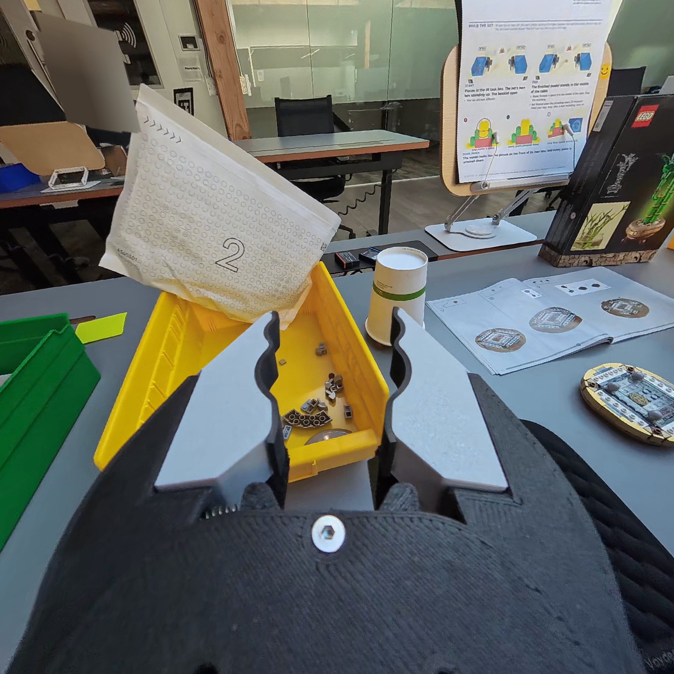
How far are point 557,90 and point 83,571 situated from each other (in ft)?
2.678

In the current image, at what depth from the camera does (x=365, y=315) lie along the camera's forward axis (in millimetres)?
472

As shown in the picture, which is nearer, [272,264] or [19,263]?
[272,264]

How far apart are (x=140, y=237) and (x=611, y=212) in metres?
0.740

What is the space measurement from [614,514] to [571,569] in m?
0.274

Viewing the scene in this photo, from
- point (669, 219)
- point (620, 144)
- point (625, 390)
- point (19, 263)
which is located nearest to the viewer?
point (625, 390)

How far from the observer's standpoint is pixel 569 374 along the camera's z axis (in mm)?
362

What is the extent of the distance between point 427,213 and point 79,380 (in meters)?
3.253

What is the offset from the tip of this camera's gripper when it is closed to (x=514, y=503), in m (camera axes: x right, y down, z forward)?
(0.037, 0.048, -0.095)

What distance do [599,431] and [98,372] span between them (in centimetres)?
62.4

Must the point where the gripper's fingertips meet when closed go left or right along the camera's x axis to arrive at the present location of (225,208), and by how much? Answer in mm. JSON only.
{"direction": "left", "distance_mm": 131}

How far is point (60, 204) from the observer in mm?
1574

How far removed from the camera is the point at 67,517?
264 millimetres

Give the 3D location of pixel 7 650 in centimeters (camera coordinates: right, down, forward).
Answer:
(-23.2, 22.1, 20.0)

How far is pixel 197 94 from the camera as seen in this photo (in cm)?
337.5

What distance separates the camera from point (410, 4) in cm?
319.2

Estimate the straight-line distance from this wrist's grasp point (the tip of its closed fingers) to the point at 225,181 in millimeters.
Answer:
271

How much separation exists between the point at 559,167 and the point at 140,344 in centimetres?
77.8

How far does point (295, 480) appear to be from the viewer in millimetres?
252

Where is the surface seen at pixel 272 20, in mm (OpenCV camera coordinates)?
(-669, -3306, 2954)

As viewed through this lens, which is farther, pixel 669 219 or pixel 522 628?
pixel 669 219

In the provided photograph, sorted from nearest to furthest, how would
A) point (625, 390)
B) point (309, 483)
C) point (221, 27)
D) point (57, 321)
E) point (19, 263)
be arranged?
point (309, 483) → point (625, 390) → point (57, 321) → point (19, 263) → point (221, 27)

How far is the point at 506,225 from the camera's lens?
0.734 m

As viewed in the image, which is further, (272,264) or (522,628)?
(272,264)

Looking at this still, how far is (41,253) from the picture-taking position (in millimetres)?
2295

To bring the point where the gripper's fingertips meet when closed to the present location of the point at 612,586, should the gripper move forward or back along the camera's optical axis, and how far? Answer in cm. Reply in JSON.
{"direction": "back", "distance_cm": 10.6}

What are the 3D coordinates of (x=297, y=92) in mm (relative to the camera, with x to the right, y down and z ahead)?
(-465, -2902, 3356)
